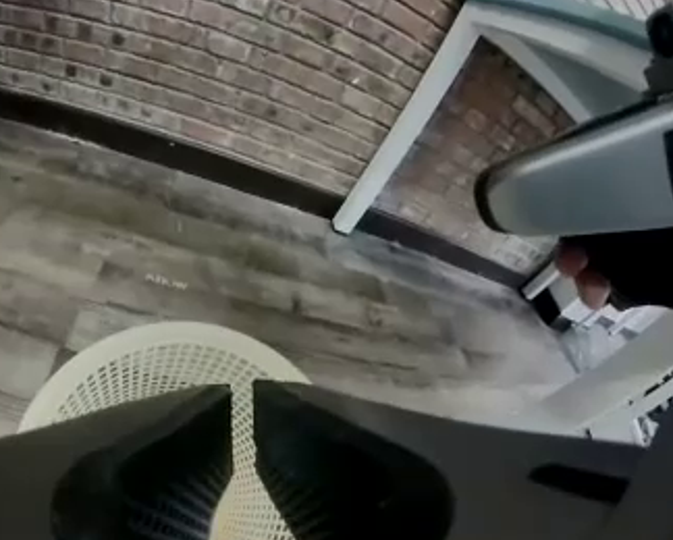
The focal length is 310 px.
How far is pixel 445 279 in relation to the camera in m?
1.213

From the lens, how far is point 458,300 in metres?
1.163

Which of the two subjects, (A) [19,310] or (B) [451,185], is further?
(B) [451,185]

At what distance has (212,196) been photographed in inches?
31.48

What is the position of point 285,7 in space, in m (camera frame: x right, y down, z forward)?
(-0.078, -0.591, 0.564)

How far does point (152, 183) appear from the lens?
2.294 ft

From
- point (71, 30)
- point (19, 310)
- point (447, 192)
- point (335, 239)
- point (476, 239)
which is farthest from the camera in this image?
point (476, 239)

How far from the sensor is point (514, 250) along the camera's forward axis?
1.367 m

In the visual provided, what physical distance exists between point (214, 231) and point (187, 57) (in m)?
0.445

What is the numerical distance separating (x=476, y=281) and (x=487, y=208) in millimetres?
1364

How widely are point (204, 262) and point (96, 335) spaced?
0.930 feet

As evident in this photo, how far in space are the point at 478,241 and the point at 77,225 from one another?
1346 millimetres

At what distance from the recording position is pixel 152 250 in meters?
0.582

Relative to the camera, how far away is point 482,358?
1.016 metres

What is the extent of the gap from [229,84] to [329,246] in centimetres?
53.3

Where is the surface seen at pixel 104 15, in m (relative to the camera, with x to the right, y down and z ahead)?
(-0.499, -0.598, 0.447)

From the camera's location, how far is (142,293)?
51.2cm

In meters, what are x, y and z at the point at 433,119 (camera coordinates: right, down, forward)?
(0.292, -0.415, 0.857)

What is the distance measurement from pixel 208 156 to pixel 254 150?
0.133 metres

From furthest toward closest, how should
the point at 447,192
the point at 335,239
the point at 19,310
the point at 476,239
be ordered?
the point at 476,239 → the point at 447,192 → the point at 335,239 → the point at 19,310

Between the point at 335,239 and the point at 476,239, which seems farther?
the point at 476,239

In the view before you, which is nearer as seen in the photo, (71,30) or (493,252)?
(71,30)

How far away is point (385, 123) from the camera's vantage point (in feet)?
2.757
